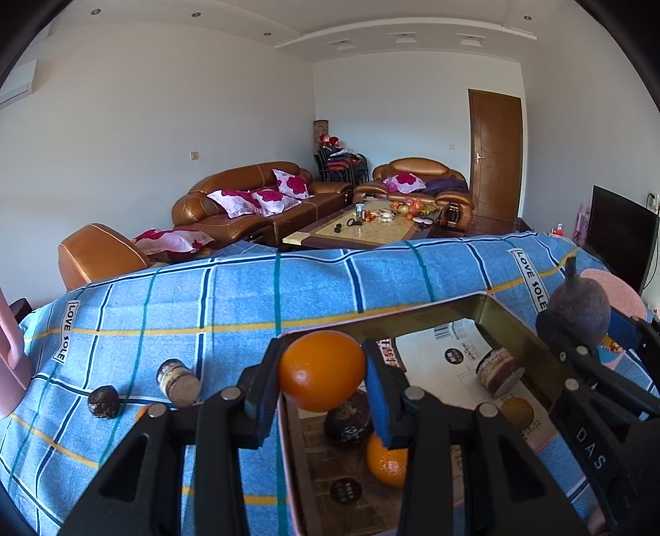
(1) Does the short cut cylinder at 499,371 appear closer to the camera than the spot at 366,134 in this picture?
Solution: Yes.
(2) The spot at 390,229 is it farther from camera than the blue cloth at 231,297?
Solution: Yes.
(3) Looking at this photo, what's the depth of the spot at 469,128? Tell me briefly.
Solution: 2.81 m from the camera.
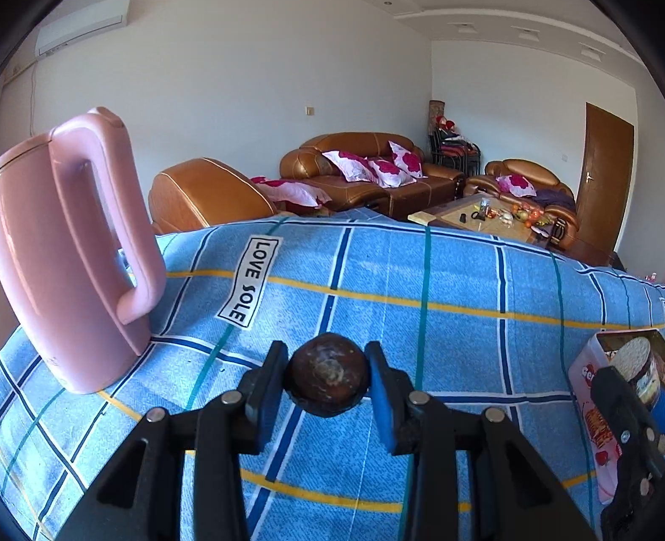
(4) Does the dark brown round fruit at 329,378 appear closer to the camera than the blue checked tablecloth at 375,269 in this picture?
Solution: Yes.
(5) The spot at 420,358 is it farther from camera than the spot at 302,107?
Solution: No.
(6) Looking at this photo, what's the depth of the spot at 543,229? Tell me briefly.
Solution: 1.33 m from the camera.
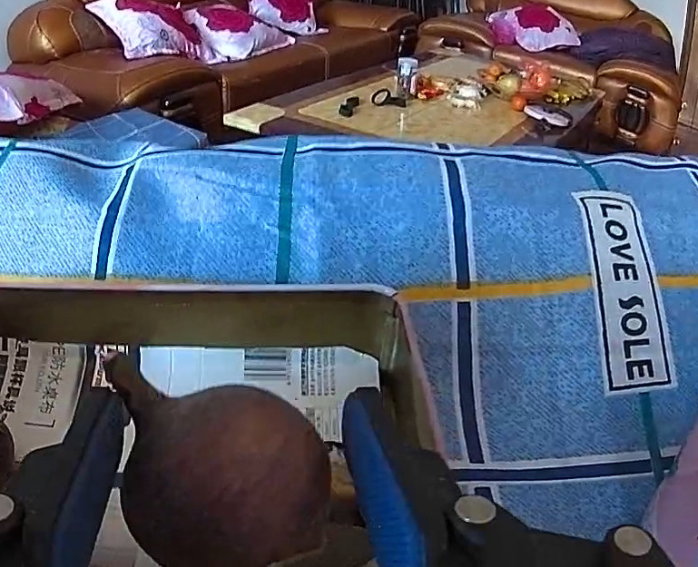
(7) Does the coffee table at 414,112 appear closer to the camera than the spot at 16,89 in this picture?
Solution: No.
(8) The spot at 162,17 is it farther from camera than the spot at 671,340?
Solution: Yes.
(9) Looking at this photo, what's the depth of the spot at 407,125? Tell me briefly.
Solution: 1.40 m from the camera.
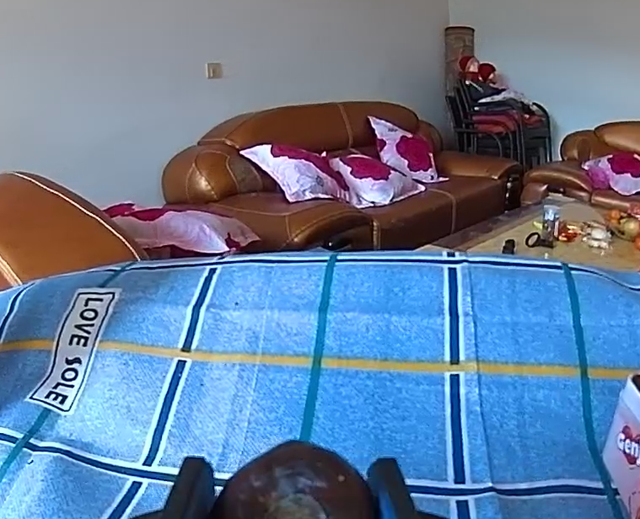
(10) Does the spot at 426,37 appear closer to the camera than the spot at 228,428 in this picture?
Solution: No.
(11) The spot at 459,410 is it farther from camera than the spot at 525,187?
Solution: No.
(12) Looking at this photo, what's the depth of the spot at 114,350? Tell me briefly.
Solution: 0.30 m from the camera.
